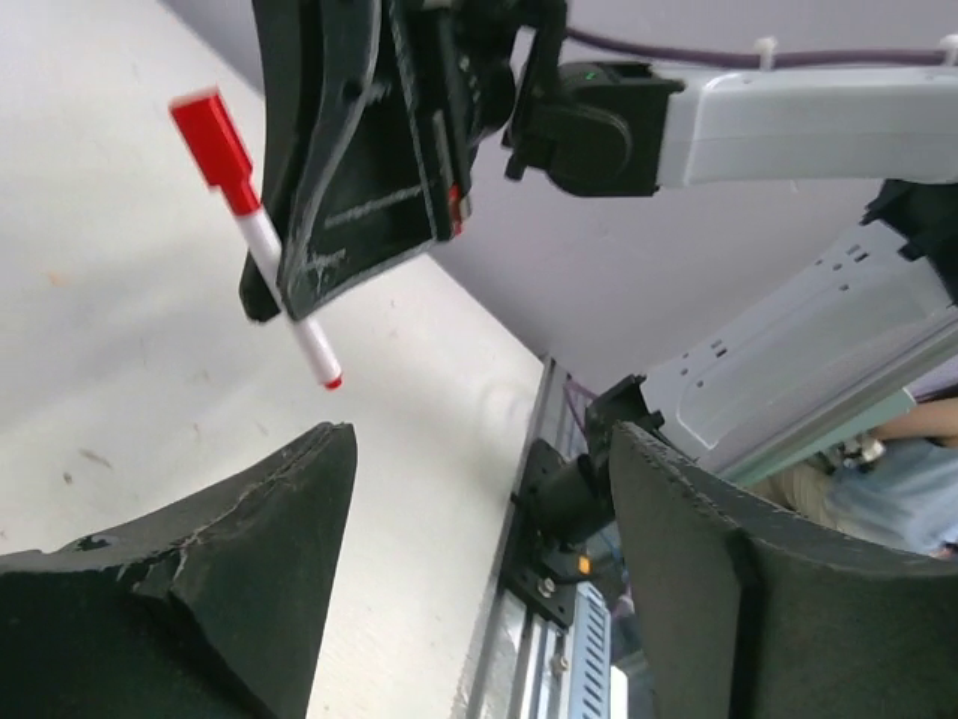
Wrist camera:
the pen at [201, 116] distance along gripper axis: 7.0 centimeters
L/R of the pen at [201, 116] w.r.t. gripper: left
